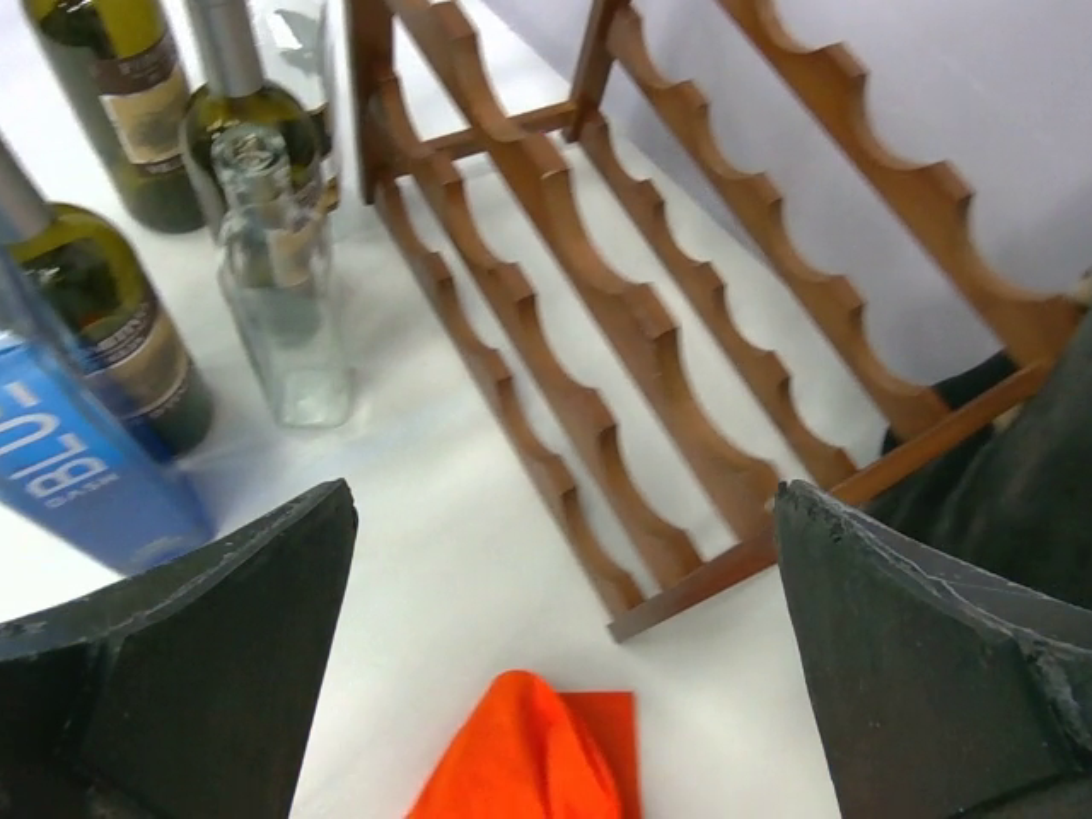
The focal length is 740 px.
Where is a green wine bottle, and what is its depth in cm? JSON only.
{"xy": [108, 43], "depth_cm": 43.0}
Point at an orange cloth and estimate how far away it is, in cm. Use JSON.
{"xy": [540, 758], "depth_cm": 43.0}
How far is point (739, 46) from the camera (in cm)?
59.8
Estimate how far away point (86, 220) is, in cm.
35.4
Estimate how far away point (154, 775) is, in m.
0.08
